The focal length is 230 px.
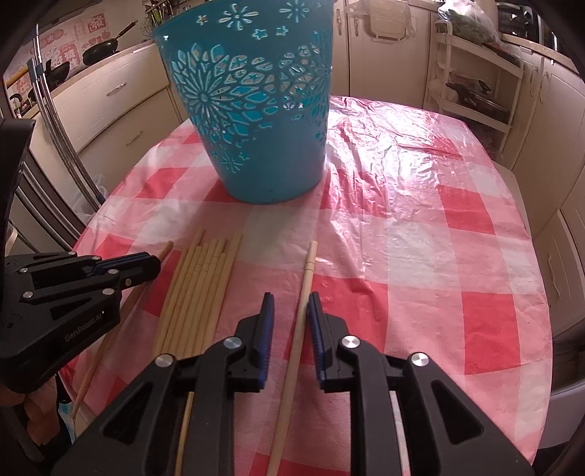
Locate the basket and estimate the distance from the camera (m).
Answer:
(274,152), 0.143 m

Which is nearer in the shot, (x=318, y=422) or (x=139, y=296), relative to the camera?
(x=318, y=422)

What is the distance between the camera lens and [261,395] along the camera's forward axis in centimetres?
10.0

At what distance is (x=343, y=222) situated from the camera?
0.538 feet

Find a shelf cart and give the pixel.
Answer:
[474, 92]

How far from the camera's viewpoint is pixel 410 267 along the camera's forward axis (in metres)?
0.14

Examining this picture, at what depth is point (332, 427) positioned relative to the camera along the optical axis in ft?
0.28

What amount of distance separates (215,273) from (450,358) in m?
0.16

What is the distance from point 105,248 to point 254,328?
204mm

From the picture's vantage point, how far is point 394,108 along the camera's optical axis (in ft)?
0.94

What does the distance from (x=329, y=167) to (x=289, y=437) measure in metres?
0.21

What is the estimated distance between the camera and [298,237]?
16.1 centimetres

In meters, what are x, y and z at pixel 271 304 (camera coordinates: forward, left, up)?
(0.111, 0.011, -0.030)

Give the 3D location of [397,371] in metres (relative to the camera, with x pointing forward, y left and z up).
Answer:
(0.067, -0.039, -0.047)

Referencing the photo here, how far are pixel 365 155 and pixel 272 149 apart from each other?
11.8cm

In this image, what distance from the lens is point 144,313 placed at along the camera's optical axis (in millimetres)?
134

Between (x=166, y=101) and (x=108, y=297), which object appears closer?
(x=108, y=297)

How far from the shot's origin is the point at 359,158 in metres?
0.21

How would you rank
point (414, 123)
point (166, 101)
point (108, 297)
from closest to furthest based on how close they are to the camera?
point (108, 297) < point (414, 123) < point (166, 101)
